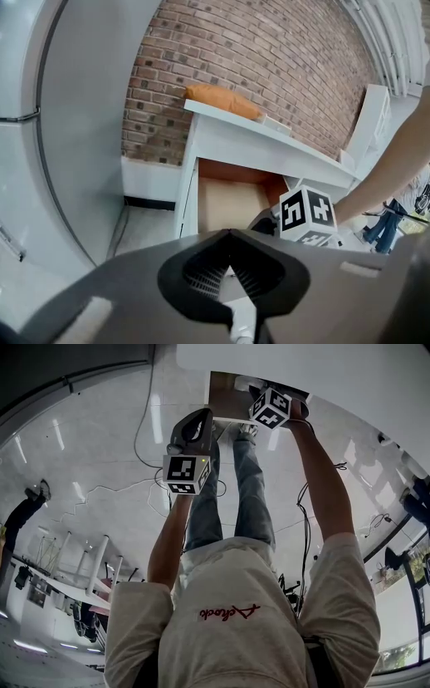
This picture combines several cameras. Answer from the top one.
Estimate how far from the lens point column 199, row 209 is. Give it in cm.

around 32.5 cm

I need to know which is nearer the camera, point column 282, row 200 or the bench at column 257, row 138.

point column 282, row 200

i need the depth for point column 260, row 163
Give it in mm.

around 267 mm

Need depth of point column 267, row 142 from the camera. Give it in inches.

around 9.2 in

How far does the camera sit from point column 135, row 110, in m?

around 0.601 m

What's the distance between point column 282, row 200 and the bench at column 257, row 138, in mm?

around 124 mm

